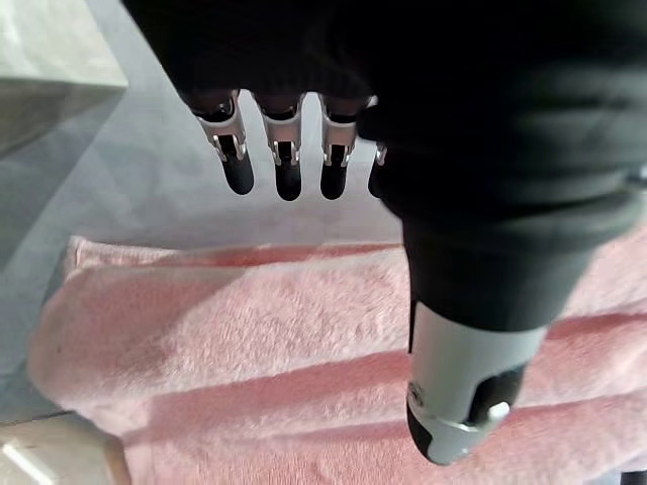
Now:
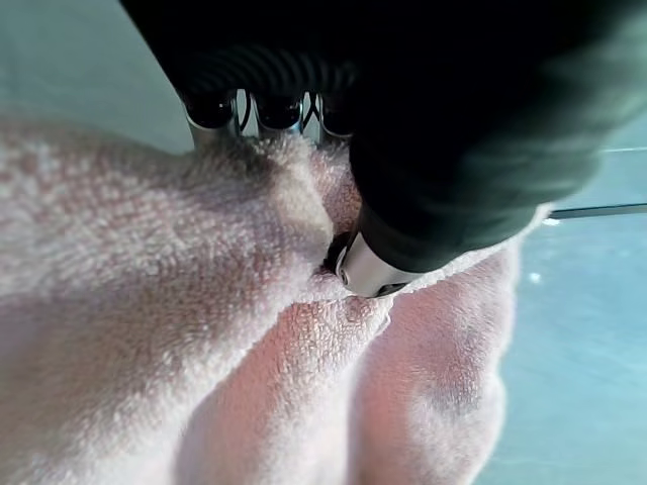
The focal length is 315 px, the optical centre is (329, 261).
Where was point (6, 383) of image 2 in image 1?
out of view
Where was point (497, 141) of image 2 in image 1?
on the gripper
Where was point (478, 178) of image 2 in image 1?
on the gripper
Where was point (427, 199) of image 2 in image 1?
on the gripper
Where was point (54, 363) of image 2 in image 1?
out of view
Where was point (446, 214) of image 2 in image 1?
on the gripper
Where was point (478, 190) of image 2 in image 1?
on the gripper
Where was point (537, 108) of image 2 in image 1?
on the gripper
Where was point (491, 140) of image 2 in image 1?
on the gripper
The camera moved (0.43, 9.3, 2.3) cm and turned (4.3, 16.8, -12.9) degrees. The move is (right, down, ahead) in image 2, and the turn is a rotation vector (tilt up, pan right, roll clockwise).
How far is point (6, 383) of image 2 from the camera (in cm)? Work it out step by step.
Same point in image 1: out of view, so can't triangulate
Depth ~ 14.0 cm
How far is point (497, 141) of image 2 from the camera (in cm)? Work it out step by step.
Same point in image 1: it moves with the camera, so can't triangulate
Depth ~ 4.8 cm
